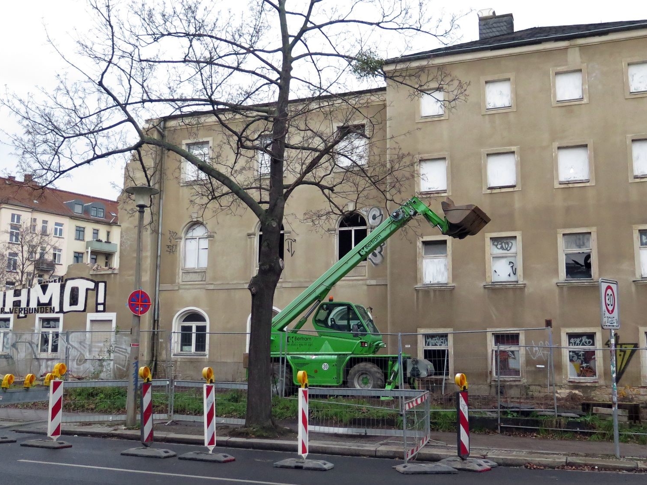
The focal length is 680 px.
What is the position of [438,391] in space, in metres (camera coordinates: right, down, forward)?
(2.61, 3.38, 15.46)

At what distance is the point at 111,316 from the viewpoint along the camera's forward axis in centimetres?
2641

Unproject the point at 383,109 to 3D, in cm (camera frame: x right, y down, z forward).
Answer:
(207, -456, 2339)

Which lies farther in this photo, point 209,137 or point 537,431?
point 209,137

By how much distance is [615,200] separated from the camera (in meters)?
20.3

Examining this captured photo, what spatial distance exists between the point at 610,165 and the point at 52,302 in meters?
21.2

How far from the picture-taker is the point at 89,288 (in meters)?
26.8

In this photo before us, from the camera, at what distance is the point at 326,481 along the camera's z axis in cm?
898

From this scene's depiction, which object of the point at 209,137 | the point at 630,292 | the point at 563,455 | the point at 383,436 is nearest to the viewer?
the point at 563,455

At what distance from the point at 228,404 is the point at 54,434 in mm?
4511

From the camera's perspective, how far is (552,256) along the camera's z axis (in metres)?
20.6

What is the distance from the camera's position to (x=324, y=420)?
13516 mm

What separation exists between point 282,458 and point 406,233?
9.34 m

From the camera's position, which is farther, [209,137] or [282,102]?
[209,137]

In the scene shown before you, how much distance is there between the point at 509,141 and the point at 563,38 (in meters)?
3.52

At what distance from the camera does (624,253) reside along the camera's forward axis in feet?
65.7

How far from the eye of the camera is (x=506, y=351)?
1885 centimetres

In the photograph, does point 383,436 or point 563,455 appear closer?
point 563,455

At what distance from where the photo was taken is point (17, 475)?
9.01 m

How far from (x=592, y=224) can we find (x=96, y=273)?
60.3 ft

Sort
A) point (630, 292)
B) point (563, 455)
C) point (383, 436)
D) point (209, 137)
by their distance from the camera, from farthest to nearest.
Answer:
point (209, 137) > point (630, 292) > point (383, 436) > point (563, 455)

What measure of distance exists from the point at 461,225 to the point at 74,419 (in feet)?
32.1

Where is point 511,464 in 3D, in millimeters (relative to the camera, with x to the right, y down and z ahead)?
(2906, 3444, 10553)
